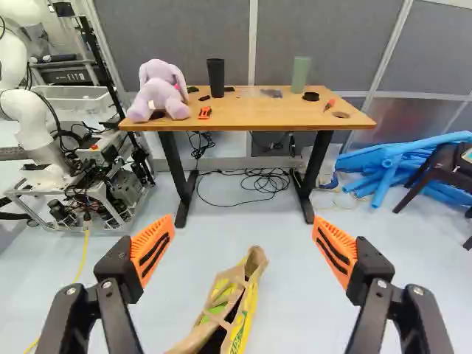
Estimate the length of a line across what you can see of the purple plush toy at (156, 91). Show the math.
True size ≈ 21.2 cm
Edge pixels: (155, 59), (158, 110)
Size in the image = √((158 − 155)² + (110 − 59)²) = 51 px
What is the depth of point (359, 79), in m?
1.181
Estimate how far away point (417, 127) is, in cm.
143.2
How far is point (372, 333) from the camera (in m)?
0.081
